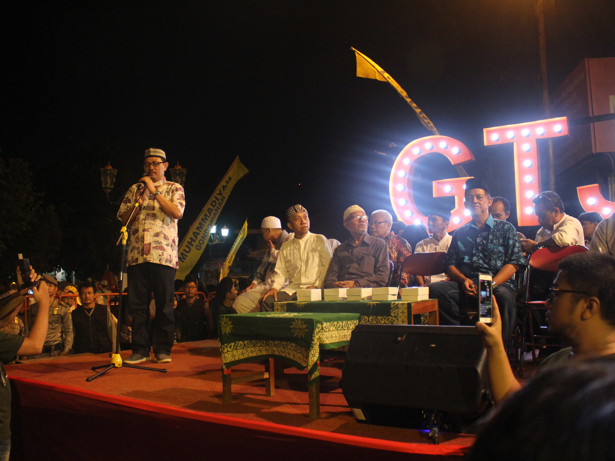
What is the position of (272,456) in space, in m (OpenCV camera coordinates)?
(-0.17, 1.09, 2.15)

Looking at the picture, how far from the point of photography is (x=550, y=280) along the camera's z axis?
4986 millimetres

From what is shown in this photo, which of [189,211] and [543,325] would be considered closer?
[543,325]

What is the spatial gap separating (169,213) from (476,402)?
3.29 m

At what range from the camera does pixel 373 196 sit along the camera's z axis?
2474 centimetres

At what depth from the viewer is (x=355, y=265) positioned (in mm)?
4861

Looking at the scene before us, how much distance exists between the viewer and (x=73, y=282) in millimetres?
31387

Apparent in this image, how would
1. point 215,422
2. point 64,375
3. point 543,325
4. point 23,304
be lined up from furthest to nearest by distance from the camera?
point 23,304, point 543,325, point 64,375, point 215,422

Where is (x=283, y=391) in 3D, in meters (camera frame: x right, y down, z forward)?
(-0.20, 1.34, 3.72)

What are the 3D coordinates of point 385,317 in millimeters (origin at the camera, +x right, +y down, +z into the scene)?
(628, 696, 3616)

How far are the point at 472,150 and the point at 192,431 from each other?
45.2ft

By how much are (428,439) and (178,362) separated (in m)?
3.07

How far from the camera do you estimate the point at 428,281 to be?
225 inches

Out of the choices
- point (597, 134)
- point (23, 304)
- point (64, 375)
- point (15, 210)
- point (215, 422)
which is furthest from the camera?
point (15, 210)

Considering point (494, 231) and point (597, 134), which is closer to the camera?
point (494, 231)

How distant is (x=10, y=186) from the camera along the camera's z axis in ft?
62.5

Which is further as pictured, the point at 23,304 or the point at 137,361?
the point at 23,304

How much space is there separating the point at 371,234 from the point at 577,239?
7.84ft

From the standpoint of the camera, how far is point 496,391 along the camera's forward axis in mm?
1813

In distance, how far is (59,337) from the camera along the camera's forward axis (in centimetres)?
673

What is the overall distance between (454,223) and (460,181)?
0.87 metres

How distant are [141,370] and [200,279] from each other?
18.7 m

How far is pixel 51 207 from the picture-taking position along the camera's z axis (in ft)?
72.8
